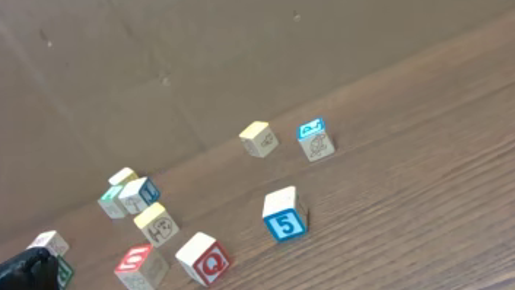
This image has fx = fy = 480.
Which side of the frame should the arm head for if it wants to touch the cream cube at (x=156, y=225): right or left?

left

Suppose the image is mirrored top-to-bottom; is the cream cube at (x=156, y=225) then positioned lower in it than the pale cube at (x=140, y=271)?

yes

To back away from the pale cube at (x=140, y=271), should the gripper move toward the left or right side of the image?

right

